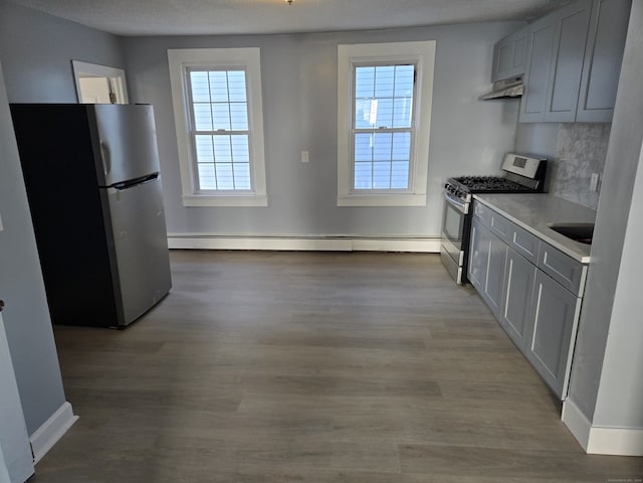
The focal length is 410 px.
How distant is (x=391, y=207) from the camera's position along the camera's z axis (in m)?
4.71

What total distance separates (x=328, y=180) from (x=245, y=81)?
1.42 m

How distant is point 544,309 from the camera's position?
2270 millimetres

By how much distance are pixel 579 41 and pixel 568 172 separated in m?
1.04

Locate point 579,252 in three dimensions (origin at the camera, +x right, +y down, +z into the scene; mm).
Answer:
(1225, 50, 1935)

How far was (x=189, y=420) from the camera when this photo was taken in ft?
7.04

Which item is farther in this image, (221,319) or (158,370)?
(221,319)

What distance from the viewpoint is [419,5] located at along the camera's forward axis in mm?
3320

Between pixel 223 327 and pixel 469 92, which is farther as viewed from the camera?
pixel 469 92

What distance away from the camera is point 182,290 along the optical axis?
385 cm

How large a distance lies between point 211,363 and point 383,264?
7.72 ft

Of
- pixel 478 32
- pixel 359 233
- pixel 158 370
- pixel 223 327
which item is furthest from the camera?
pixel 359 233

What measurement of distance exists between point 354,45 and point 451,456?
151 inches

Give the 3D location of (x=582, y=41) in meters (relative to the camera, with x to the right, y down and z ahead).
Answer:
(1.62, -1.24, 2.53)

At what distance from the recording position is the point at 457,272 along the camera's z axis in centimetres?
384

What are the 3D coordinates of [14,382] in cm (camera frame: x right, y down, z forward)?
(-122, 56, 162)

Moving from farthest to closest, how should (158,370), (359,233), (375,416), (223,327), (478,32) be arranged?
(359,233) → (478,32) → (223,327) → (158,370) → (375,416)

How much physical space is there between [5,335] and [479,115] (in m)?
4.33

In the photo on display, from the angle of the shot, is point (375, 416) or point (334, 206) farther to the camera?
point (334, 206)

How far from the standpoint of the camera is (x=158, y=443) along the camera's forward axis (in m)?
1.99

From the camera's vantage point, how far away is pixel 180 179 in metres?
4.84

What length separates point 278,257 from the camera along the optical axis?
4754 mm

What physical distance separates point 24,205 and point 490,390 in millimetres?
2586
